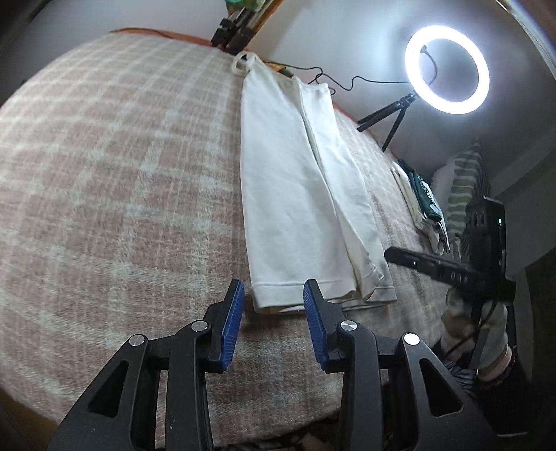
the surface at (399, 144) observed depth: 634 millimeters.
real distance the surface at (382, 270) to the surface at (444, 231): 380 millimeters.
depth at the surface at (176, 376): 48 millimeters.
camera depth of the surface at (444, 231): 425 millimeters.
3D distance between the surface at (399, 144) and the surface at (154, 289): 817 millimeters.
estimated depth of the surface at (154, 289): 102 millimeters.
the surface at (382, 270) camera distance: 221 millimeters.
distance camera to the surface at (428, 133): 572 millimeters.
